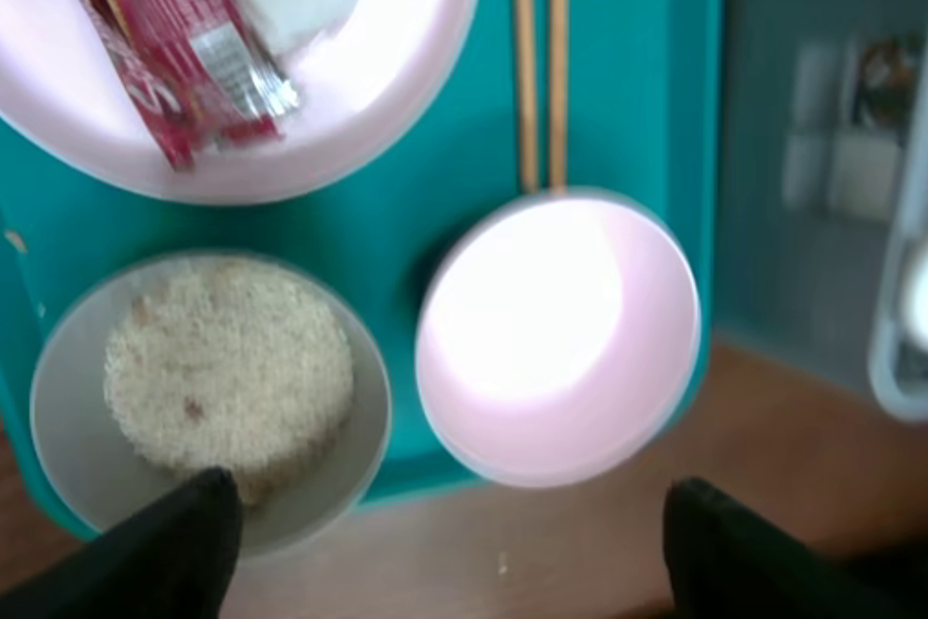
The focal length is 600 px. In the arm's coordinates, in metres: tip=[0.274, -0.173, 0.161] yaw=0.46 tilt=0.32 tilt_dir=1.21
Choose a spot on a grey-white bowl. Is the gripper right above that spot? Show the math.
Grey-white bowl: at (107, 482)
Spot straight below the gripper: (361, 277)
Offset right in the image: about -0.099 m
Offset up in the image: about -0.068 m
Image right, in the arm's axes = (cos(yaw), sin(yaw)) = (cos(0.46), sin(0.46)) = (0.896, 0.444)
Image up, in the arm's axes = (-sin(yaw), cos(yaw)) = (-0.444, 0.896)
Move = offset right * image right + offset up * image up = -0.099 * (0.896, 0.444) + (-0.068) * (-0.444, 0.896) = (-0.059, -0.105) m
Goal = tip + move = (0.274, -0.173) + (-0.059, -0.105) = (0.215, -0.278) m
Length of the move = sqrt((-0.059)^2 + (-0.105)^2) = 0.120 m
Lined up (within 0.02 m)? 0.120 >= 0.02, so no
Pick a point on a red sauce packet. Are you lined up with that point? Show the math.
Red sauce packet: at (207, 86)
Spot straight below the gripper: (361, 277)
Offset right in the image: about -0.053 m
Offset up in the image: about 0.074 m
Image right, in the arm's axes = (cos(yaw), sin(yaw)) = (cos(0.46), sin(0.46)) = (0.896, 0.444)
Image up, in the arm's axes = (-sin(yaw), cos(yaw)) = (-0.444, 0.896)
Move = offset right * image right + offset up * image up = -0.053 * (0.896, 0.444) + 0.074 * (-0.444, 0.896) = (-0.080, 0.043) m
Goal = tip + move = (0.274, -0.173) + (-0.080, 0.043) = (0.194, -0.130) m
Length of the move = sqrt((-0.080)^2 + 0.043^2) = 0.091 m
Lined up (within 0.02 m)? 0.091 >= 0.02, so no
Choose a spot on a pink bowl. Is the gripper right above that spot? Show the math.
Pink bowl: at (561, 332)
Spot straight below the gripper: (361, 277)
Offset right in the image: about 0.090 m
Offset up in the image: about -0.029 m
Image right, in the arm's axes = (cos(yaw), sin(yaw)) = (cos(0.46), sin(0.46)) = (0.896, 0.444)
Image up, in the arm's axes = (-sin(yaw), cos(yaw)) = (-0.444, 0.896)
Move = offset right * image right + offset up * image up = 0.090 * (0.896, 0.444) + (-0.029) * (-0.444, 0.896) = (0.094, 0.014) m
Goal = tip + move = (0.274, -0.173) + (0.094, 0.014) = (0.368, -0.159) m
Length of the move = sqrt(0.094^2 + 0.014^2) = 0.095 m
Lined up (within 0.02 m)? 0.095 >= 0.02, so no
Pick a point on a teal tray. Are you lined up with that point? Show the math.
Teal tray: at (366, 233)
Spot straight below the gripper: (361, 277)
Offset right in the image: about 0.003 m
Offset up in the image: about 0.019 m
Image right, in the arm's axes = (cos(yaw), sin(yaw)) = (cos(0.46), sin(0.46)) = (0.896, 0.444)
Image up, in the arm's axes = (-sin(yaw), cos(yaw)) = (-0.444, 0.896)
Move = offset right * image right + offset up * image up = 0.003 * (0.896, 0.444) + 0.019 * (-0.444, 0.896) = (-0.006, 0.018) m
Goal = tip + move = (0.274, -0.173) + (-0.006, 0.018) = (0.268, -0.155) m
Length of the move = sqrt((-0.006)^2 + 0.018^2) = 0.019 m
Lined up (within 0.02 m)? 0.019 < 0.02, so yes
